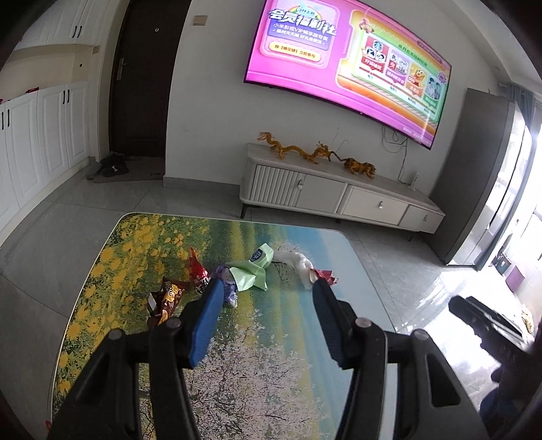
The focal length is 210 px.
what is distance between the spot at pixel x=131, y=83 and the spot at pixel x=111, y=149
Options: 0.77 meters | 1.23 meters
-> 0.77 meters
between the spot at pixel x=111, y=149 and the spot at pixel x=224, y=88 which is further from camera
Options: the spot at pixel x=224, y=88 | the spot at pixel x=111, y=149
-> the spot at pixel x=111, y=149
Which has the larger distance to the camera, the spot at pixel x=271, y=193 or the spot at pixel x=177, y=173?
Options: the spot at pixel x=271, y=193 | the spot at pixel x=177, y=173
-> the spot at pixel x=177, y=173
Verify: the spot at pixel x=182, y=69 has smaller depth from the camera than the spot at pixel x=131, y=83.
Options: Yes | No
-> Yes
